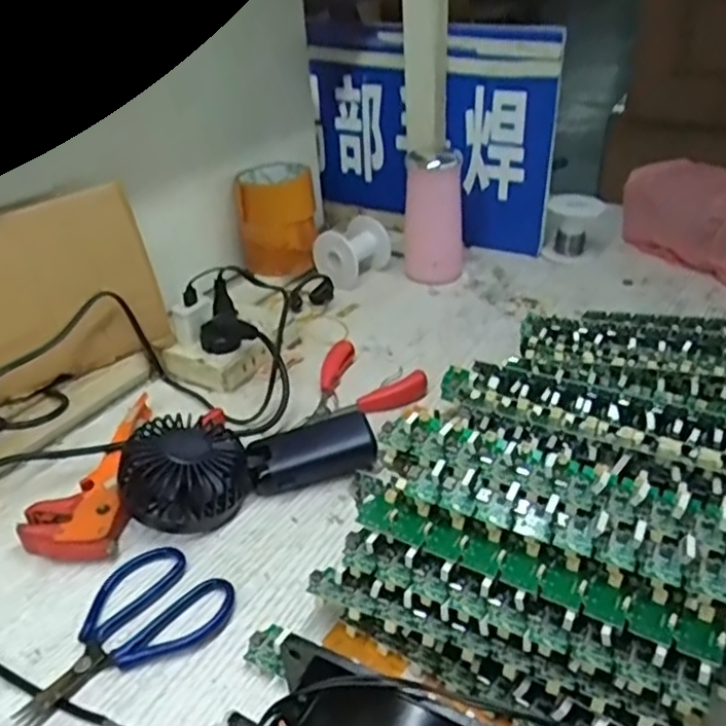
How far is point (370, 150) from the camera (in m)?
0.828
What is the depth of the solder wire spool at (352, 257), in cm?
80.2
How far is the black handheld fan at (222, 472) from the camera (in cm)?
52.3
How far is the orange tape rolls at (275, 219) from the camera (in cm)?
81.0
